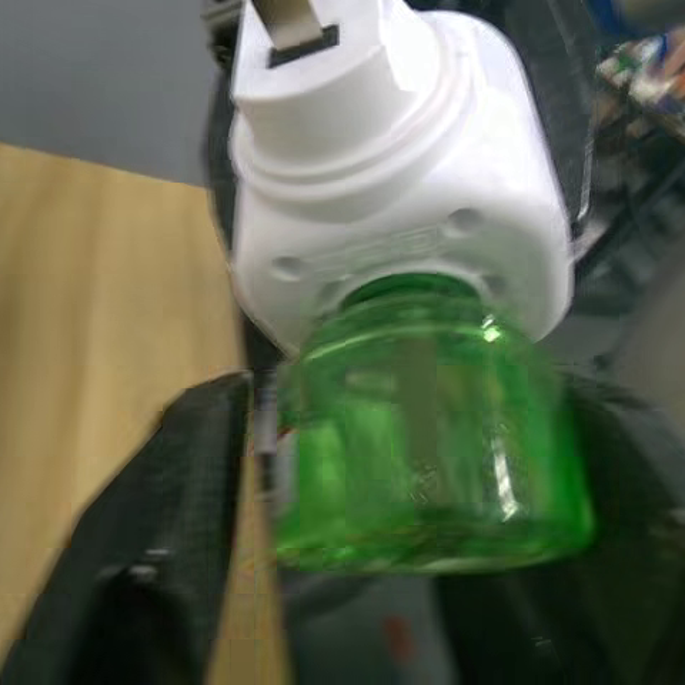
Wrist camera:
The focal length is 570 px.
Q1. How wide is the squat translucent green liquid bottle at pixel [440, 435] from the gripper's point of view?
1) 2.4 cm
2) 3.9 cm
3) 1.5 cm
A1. 2)

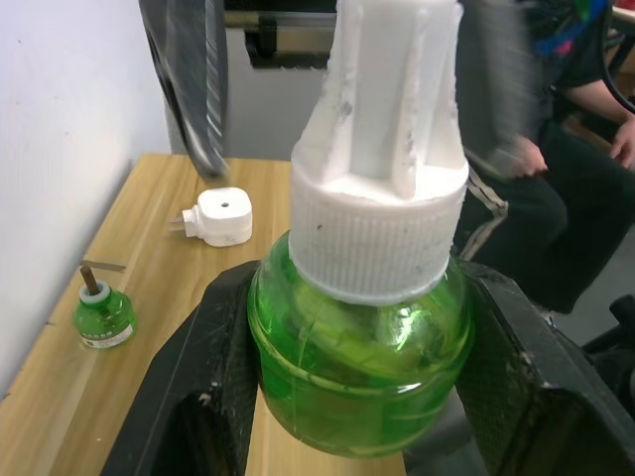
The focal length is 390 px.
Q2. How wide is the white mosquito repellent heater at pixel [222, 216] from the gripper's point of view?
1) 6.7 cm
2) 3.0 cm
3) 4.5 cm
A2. 1)

